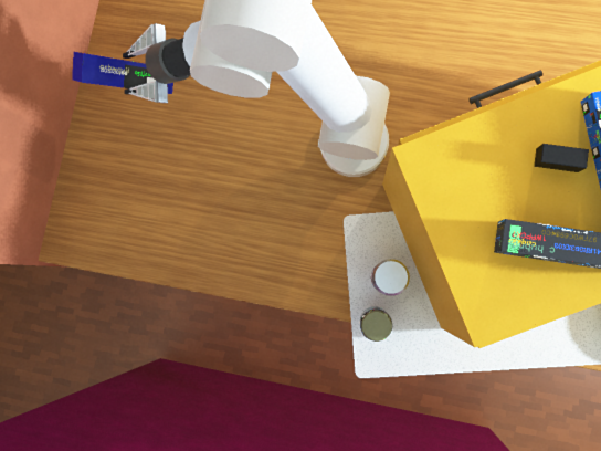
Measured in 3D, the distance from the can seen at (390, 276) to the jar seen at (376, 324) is 91 millimetres.
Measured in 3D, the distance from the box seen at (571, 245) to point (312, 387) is 1433 millimetres.
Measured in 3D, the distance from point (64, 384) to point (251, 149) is 1495 millimetres.
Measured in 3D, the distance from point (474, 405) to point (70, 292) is 1635 millimetres.
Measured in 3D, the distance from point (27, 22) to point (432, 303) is 927 millimetres.
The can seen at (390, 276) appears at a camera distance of 914 millimetres.
